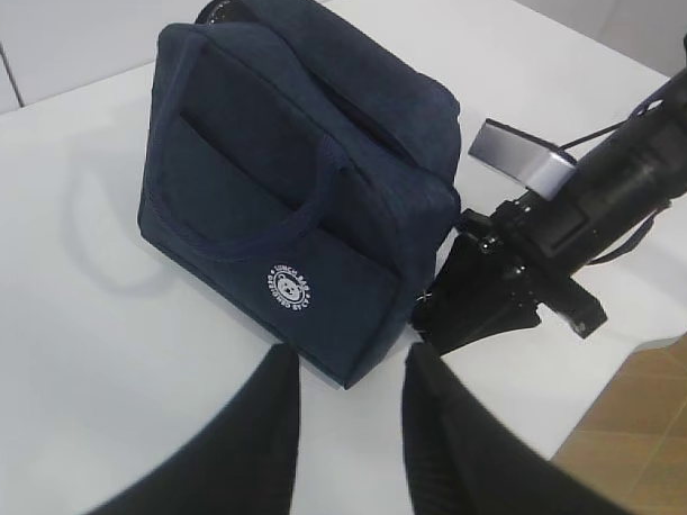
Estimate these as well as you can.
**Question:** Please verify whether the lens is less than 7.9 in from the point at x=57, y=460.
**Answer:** no

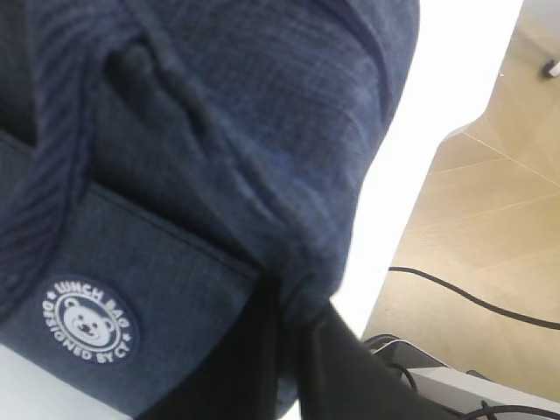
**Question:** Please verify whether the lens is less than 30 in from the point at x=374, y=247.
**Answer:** yes

